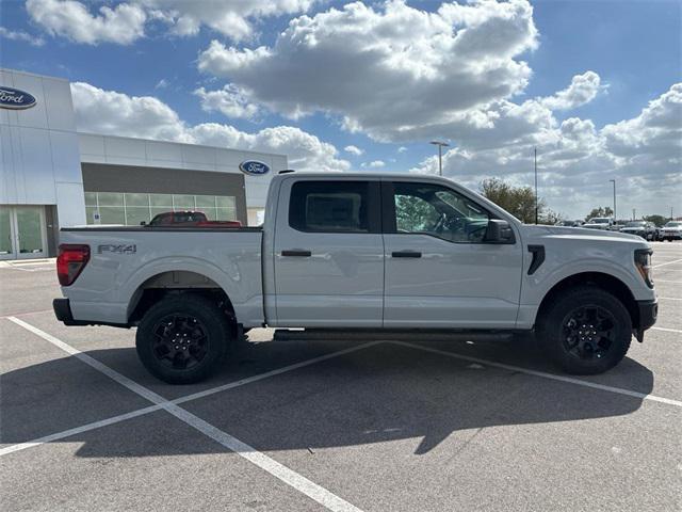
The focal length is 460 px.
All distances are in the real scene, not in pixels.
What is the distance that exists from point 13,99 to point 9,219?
6096mm

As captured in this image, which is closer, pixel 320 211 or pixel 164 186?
pixel 320 211

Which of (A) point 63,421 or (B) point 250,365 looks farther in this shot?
(B) point 250,365

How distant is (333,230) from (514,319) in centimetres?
200

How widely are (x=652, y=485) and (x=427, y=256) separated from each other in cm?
239

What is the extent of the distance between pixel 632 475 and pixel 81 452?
3707 mm

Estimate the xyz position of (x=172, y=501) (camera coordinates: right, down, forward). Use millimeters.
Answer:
(-987, 1436, 2664)

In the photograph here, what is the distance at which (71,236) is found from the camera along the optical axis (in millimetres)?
4555

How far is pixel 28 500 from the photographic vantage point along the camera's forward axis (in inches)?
106

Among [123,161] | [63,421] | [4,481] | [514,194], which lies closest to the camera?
[4,481]

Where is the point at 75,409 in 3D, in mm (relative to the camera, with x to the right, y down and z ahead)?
(-2359, 1357, 4043)

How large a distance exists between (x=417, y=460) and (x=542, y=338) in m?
2.21

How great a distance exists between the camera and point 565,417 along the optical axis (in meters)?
3.70

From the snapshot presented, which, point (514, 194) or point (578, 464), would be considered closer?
point (578, 464)

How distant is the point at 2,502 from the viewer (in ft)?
8.77

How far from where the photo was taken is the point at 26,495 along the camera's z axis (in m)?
2.75

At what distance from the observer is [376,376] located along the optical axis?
4.74 m

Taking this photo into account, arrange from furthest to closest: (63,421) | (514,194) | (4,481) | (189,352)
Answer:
1. (514,194)
2. (189,352)
3. (63,421)
4. (4,481)

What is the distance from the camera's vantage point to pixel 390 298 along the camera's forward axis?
14.6 ft

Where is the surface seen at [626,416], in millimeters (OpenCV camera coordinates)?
(2317, 1304, 3705)

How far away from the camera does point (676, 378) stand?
179 inches

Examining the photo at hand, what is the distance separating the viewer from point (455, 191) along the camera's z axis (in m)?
4.57

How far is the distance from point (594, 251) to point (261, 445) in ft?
11.8
